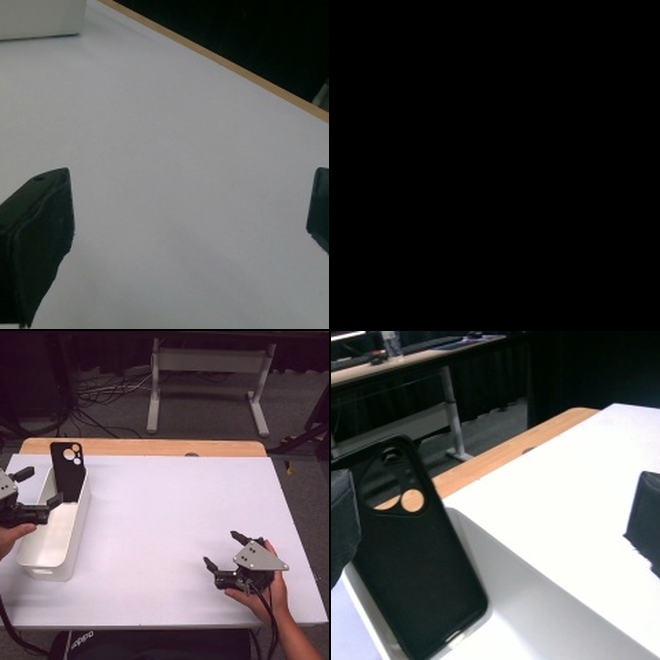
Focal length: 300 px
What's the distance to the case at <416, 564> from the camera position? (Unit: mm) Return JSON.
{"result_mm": 226}

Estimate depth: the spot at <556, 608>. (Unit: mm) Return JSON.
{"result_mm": 179}

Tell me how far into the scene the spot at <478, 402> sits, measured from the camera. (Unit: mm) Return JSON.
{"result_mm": 2480}

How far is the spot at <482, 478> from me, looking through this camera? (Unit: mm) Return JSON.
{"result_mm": 469}

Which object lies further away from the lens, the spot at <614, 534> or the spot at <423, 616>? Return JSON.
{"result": "spot at <614, 534>"}

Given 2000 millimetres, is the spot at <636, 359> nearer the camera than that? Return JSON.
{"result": true}

